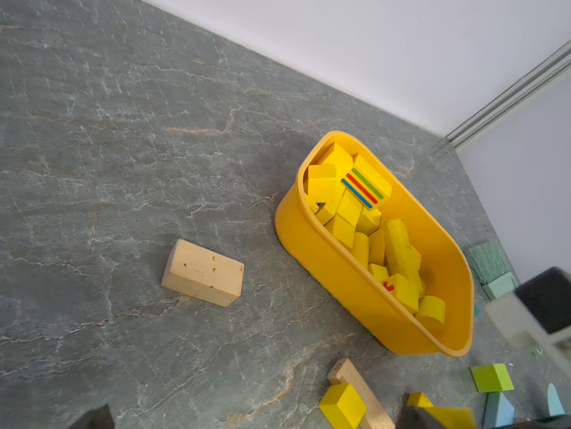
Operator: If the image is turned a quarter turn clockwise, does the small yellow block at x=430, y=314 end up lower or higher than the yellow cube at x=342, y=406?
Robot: lower
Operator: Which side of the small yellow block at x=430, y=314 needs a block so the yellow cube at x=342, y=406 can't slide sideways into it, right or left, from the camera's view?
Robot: left
